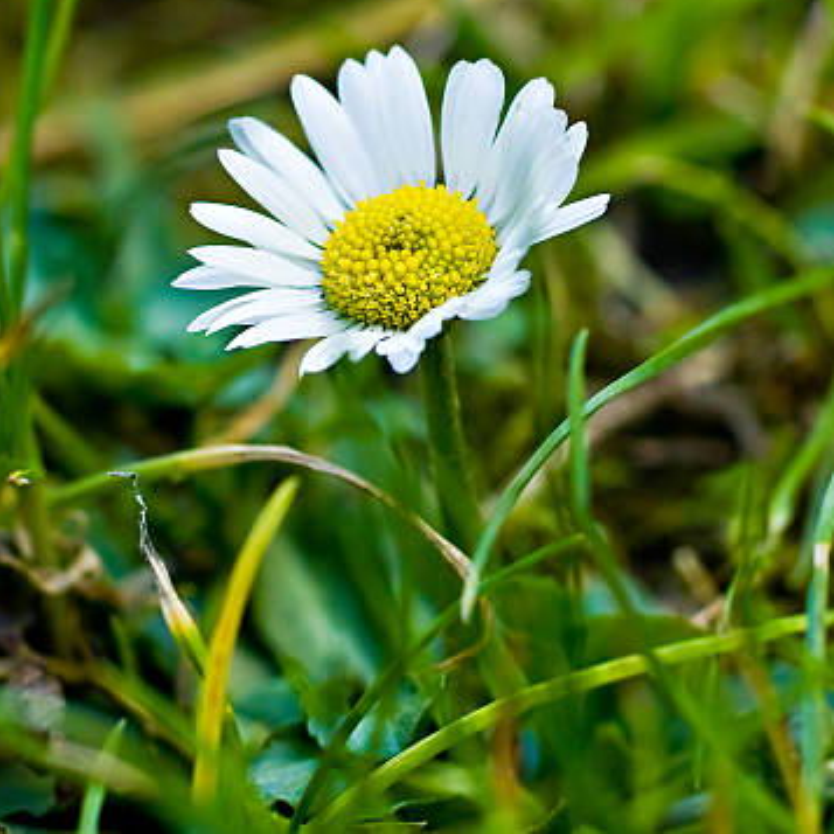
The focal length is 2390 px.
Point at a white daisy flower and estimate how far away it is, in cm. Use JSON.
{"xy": [386, 213], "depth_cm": 11.4}
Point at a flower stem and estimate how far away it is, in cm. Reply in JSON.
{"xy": [449, 445], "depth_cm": 11.4}
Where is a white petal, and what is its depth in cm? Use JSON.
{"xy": [519, 150], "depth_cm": 11.3}
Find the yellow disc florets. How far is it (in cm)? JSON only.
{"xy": [405, 255], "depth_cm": 11.2}
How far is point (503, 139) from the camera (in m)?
0.115
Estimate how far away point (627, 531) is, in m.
0.141
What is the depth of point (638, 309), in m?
0.162
